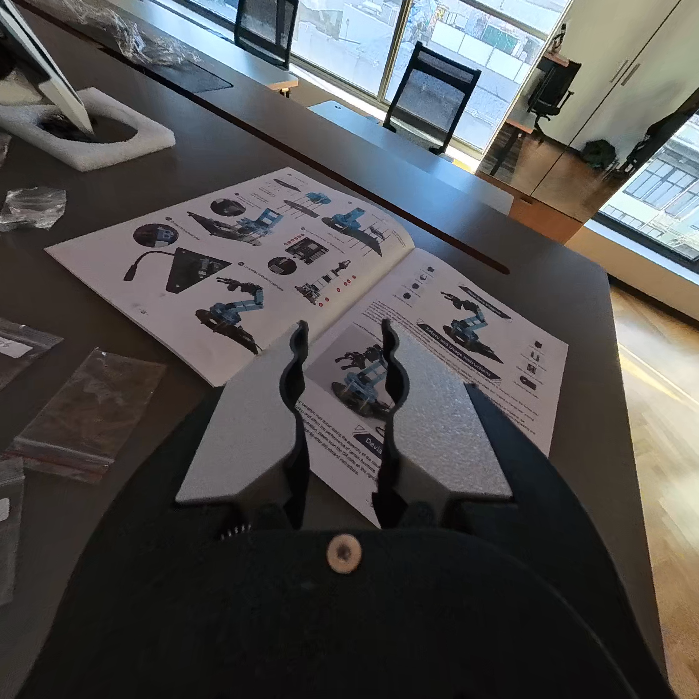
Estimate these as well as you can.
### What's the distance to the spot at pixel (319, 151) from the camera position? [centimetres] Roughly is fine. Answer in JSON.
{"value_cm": 45}

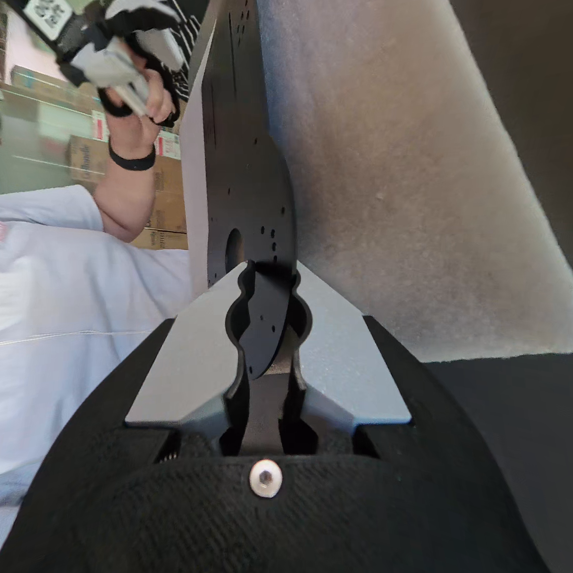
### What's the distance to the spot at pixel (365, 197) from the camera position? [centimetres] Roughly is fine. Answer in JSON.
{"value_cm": 12}

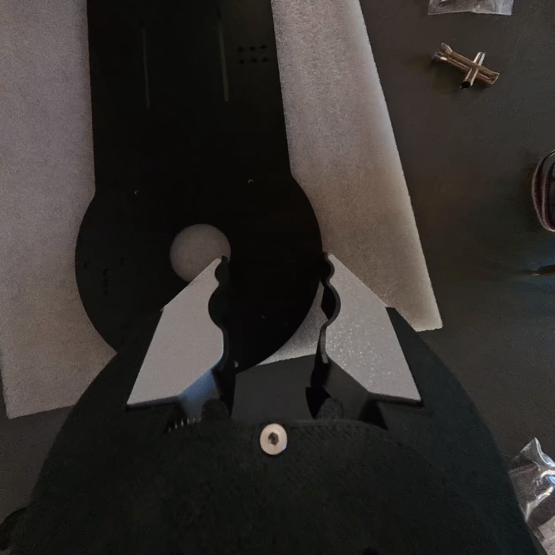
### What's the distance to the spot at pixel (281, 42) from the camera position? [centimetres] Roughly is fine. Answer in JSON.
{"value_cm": 17}

